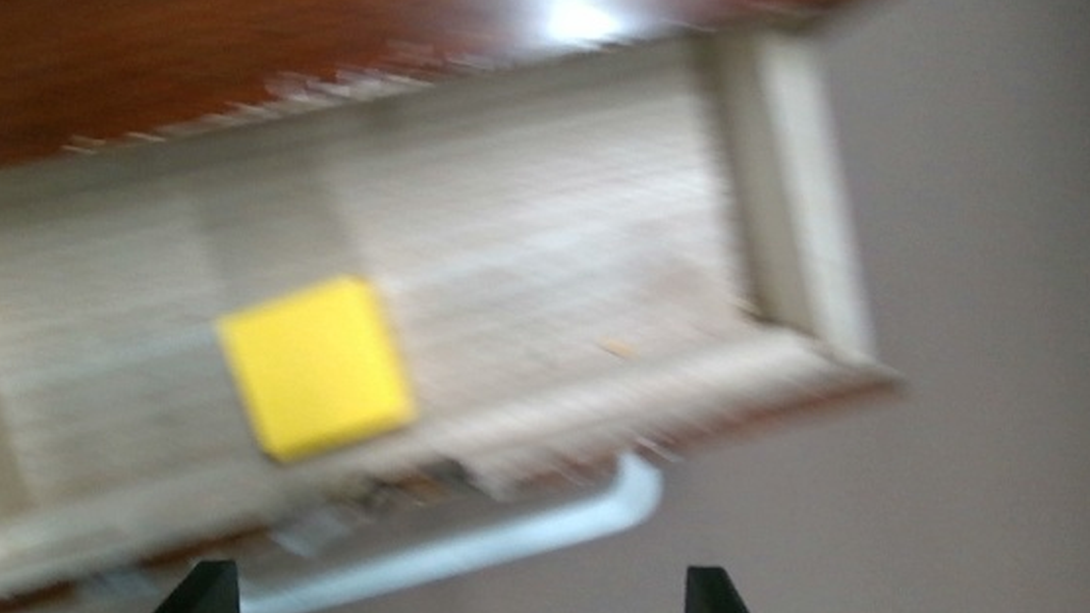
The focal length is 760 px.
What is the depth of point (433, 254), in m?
0.30
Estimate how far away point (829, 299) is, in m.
0.27
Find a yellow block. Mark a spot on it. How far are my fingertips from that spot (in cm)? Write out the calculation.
Where the fingertips would meet: pixel (469, 584), depth: about 16.4 cm
Yellow block: pixel (311, 354), depth: about 25.2 cm
Ahead = object depth - fingertip depth = 25.2 - 16.4 = 8.8 cm
Right of the fingertips: about -5.8 cm
Down from the fingertips: about -4.4 cm
Straight-line distance = sqrt(ahead^2 + right^2 + down^2) = sqrt(8.8^2 + (-5.8)^2 + (-4.4)^2) = 11.4 cm
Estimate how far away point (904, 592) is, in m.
0.45
